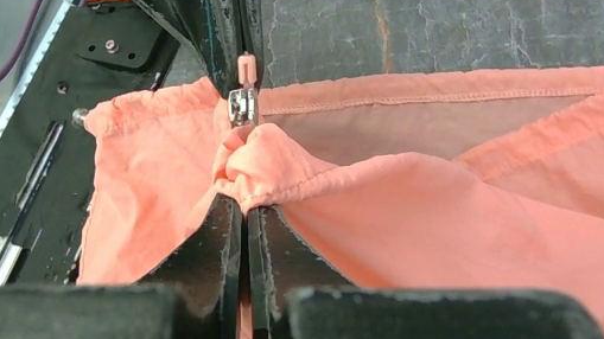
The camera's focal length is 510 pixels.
Question: The gripper tips — how far from the metal zipper slider in millimetres? No need to be exact. Say it as you would aloud.
Answer: Thirty millimetres

